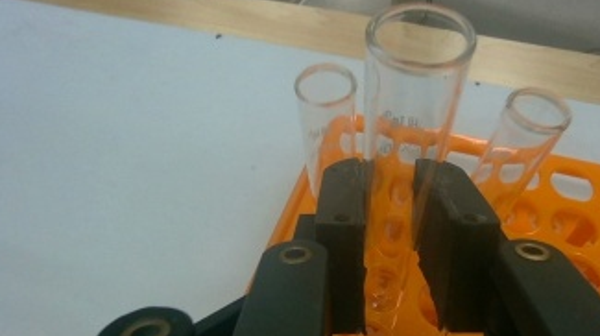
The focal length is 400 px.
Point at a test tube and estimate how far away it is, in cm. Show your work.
Location: (534, 120)
Edge pixels: (494, 133), (539, 163)
Size in pixels = sqrt((539 - 494)^2 + (163 - 133)^2) = 54 px
Real size: about 1.3 cm
Distance from the camera = focal length * real size / size in pixels = 400 * 1.3 / 54 = 9.6 cm
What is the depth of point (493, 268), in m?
0.078
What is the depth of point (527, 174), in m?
0.103
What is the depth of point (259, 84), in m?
0.278
